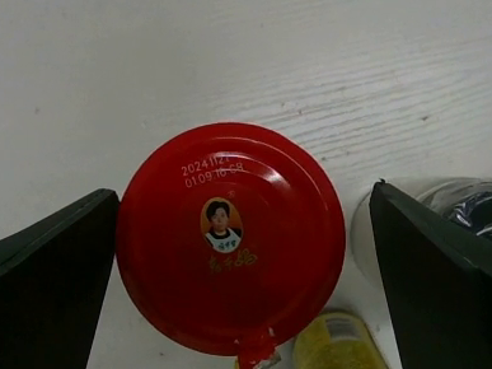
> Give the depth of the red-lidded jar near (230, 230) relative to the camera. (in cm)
14.1 cm
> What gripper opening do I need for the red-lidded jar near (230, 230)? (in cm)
6.6 cm
